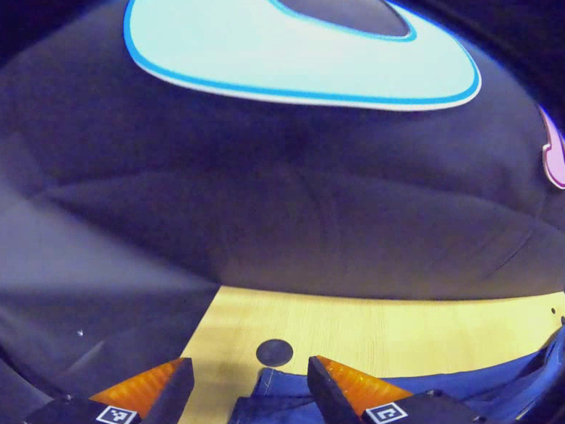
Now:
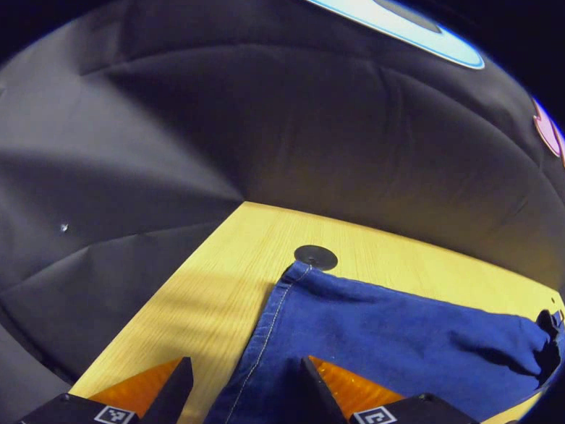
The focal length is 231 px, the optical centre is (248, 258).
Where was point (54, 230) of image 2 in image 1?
[72, 336]
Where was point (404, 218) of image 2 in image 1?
[370, 287]
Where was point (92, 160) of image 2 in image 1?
[78, 282]
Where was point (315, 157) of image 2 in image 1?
[264, 260]
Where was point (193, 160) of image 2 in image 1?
[161, 269]
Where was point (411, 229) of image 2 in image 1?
[381, 292]
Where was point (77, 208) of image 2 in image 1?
[83, 317]
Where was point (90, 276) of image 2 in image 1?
[113, 363]
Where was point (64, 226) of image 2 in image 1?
[80, 332]
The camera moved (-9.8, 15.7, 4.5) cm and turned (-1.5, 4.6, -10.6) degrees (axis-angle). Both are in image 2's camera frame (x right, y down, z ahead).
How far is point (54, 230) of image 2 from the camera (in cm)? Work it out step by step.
Same point in image 1: (72, 336)
Lens distortion: too large to triangulate
Estimated depth ≈ 30.0 cm
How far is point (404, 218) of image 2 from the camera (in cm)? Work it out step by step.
Same point in image 1: (370, 287)
Lens distortion: too large to triangulate
Estimated depth ≈ 32.3 cm
